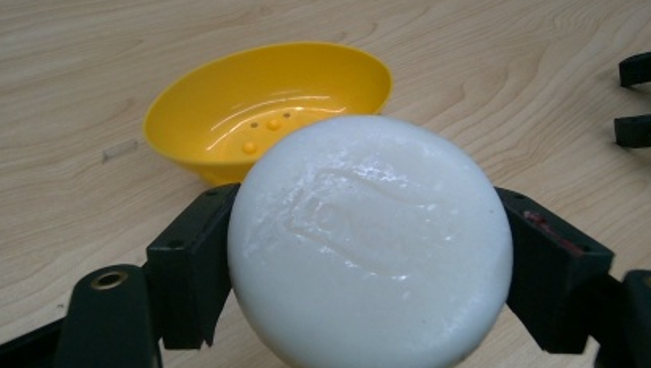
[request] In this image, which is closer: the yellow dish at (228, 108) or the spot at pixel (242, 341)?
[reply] the spot at pixel (242, 341)
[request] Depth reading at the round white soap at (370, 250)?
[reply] 0.070 m
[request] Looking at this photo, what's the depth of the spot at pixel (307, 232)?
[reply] 0.071 m
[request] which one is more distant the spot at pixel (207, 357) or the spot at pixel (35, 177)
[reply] the spot at pixel (35, 177)
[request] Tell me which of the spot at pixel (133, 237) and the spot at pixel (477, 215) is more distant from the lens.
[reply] the spot at pixel (133, 237)
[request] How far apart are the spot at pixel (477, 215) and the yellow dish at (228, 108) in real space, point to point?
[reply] 0.155 m
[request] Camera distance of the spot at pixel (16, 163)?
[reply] 0.201 m
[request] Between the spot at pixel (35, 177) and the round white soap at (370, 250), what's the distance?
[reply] 0.219 m
